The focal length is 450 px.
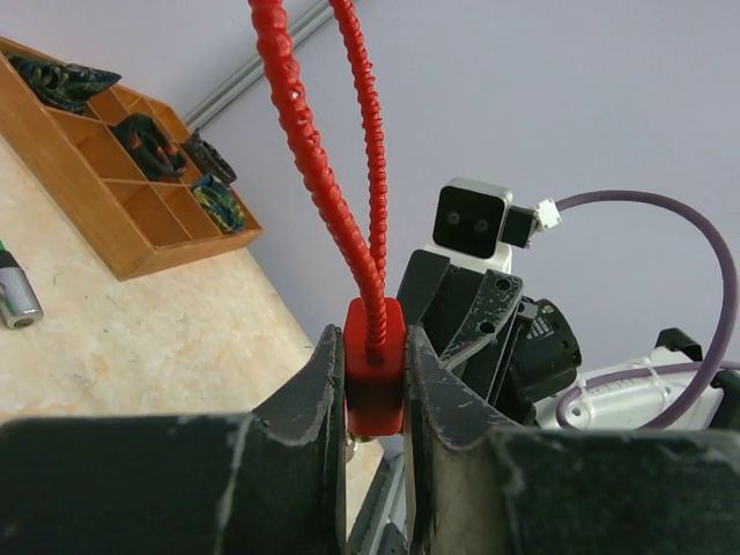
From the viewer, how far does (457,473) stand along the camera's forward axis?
47 millimetres

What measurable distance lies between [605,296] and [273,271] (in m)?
0.579

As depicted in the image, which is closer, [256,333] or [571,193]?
[256,333]

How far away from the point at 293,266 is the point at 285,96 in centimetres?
76.7

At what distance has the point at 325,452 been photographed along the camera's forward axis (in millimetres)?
63

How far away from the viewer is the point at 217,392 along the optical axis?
46.6 centimetres

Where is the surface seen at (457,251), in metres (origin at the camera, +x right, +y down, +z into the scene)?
(0.051, -0.017, 0.287)

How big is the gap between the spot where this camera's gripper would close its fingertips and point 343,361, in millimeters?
34

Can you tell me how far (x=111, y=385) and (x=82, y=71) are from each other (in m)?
0.341

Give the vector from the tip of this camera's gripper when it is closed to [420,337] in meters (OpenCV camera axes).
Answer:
(0.012, -0.002, -0.020)

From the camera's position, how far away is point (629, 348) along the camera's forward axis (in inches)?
29.13

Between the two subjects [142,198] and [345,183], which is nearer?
[142,198]

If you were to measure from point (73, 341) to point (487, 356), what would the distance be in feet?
1.032

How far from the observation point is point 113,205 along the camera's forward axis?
1.393ft

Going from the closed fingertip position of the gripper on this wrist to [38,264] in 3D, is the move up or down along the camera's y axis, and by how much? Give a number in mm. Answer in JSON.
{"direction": "up", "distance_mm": 31}

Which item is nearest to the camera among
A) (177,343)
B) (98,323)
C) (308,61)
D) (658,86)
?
(98,323)

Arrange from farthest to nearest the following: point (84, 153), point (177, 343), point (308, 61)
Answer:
point (308, 61) → point (84, 153) → point (177, 343)

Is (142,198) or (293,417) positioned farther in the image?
(142,198)

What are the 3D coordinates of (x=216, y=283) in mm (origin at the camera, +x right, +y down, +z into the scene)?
(-215, 8, 609)

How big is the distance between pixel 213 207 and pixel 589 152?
603 mm

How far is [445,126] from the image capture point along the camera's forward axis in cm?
78.2

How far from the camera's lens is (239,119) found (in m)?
0.847

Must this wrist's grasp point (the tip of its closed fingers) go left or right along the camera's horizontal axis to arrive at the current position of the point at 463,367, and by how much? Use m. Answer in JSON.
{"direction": "right", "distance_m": 0.044}

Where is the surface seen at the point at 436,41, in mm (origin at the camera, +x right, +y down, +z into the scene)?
(106, -414, 783)

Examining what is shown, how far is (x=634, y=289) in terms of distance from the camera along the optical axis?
737 millimetres

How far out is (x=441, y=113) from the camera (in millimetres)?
783

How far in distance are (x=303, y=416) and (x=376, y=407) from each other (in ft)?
0.168
